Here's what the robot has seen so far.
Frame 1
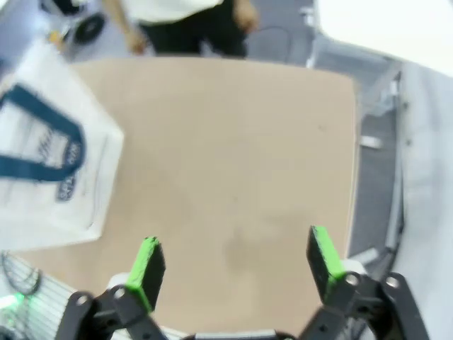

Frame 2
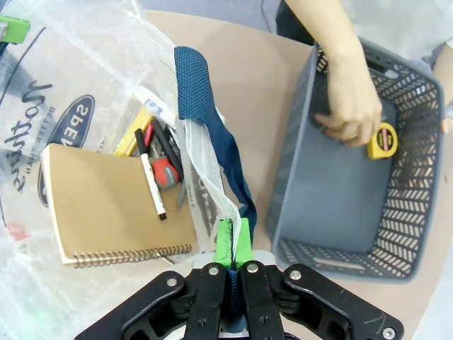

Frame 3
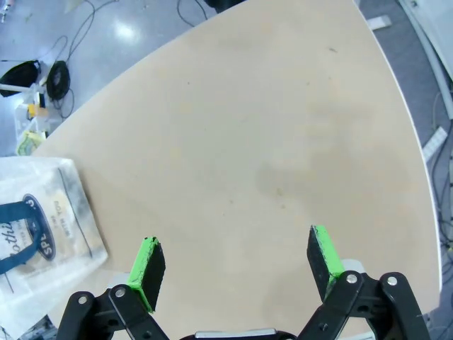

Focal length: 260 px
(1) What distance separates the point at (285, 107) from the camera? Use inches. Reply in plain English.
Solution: Depth: 14.7 inches.
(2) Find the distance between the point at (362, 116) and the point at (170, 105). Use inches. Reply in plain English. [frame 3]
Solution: About 12.6 inches, straight-line.
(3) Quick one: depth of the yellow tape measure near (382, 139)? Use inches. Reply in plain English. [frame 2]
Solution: It's 15.2 inches away.
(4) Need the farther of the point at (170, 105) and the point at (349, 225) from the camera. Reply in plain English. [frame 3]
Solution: The farther one is the point at (170, 105).
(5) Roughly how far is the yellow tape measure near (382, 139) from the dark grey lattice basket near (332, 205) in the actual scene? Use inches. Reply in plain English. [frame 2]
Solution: It comes to 5.8 inches.
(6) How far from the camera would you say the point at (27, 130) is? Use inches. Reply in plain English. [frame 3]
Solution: It's 73.8 inches away.
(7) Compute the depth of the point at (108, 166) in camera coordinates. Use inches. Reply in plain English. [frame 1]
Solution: Around 19.7 inches.
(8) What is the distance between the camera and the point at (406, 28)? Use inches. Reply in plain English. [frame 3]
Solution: 40.8 inches.
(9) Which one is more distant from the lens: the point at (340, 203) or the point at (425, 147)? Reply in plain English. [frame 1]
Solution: The point at (425, 147) sits farther back.
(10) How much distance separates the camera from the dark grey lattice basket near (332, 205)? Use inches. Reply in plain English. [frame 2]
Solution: 16.1 inches or so.
